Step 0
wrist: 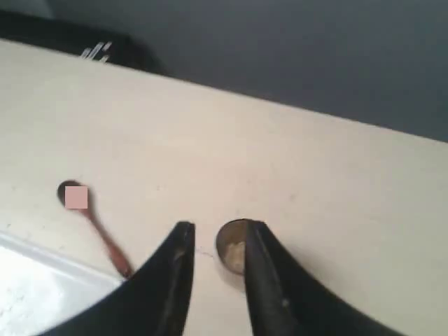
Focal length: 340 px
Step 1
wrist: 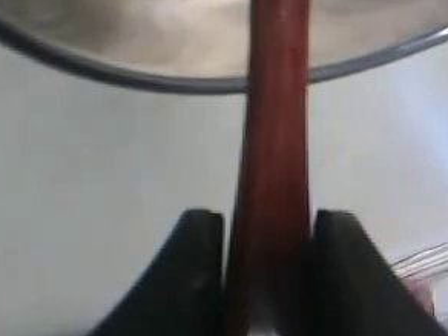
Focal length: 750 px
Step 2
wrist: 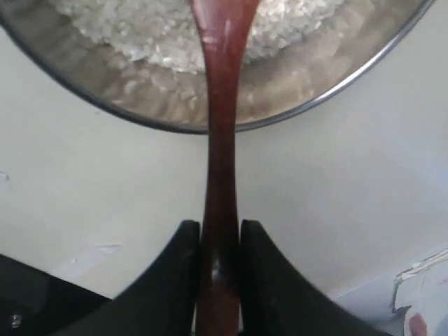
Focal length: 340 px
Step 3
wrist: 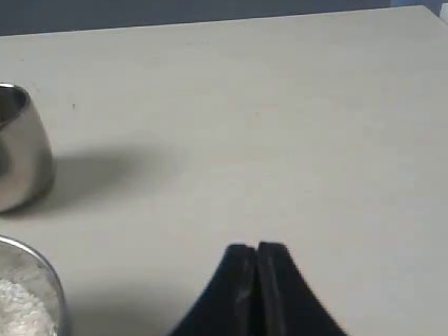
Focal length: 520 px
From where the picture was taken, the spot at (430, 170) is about 16.0 inches away.
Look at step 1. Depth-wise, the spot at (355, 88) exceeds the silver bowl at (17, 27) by 7.9 inches.
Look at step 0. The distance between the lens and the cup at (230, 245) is 16.7 inches.
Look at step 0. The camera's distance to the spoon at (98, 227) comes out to 19.6 inches.
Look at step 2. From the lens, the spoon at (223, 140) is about 3.9 inches away.
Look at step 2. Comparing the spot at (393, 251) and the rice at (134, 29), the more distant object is the spot at (393, 251).
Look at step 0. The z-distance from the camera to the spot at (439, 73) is 28.5 inches.
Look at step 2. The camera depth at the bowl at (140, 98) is 5.1 inches.
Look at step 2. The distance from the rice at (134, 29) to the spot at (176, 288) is 3.4 inches.
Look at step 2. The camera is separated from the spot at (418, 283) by 19.8 inches.
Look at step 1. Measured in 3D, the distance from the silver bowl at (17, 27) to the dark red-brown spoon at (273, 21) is 1.3 inches.
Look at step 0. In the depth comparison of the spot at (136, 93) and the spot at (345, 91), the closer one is the spot at (136, 93).
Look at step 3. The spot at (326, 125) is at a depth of 18.2 inches.
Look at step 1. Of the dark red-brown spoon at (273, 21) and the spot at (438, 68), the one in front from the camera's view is the dark red-brown spoon at (273, 21).
